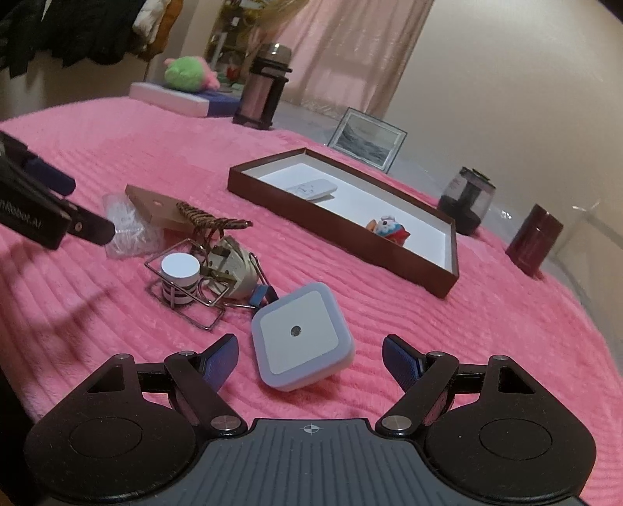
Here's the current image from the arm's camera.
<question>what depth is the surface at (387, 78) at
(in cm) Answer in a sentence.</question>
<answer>It's about 171.3 cm away.</answer>
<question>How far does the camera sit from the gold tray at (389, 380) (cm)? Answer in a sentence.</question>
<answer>I can't tell, because I don't see any gold tray.</answer>
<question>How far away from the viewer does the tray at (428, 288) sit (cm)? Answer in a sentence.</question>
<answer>The tray at (428, 288) sits about 34.2 cm away.</answer>
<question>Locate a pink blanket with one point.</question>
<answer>(487, 311)</answer>
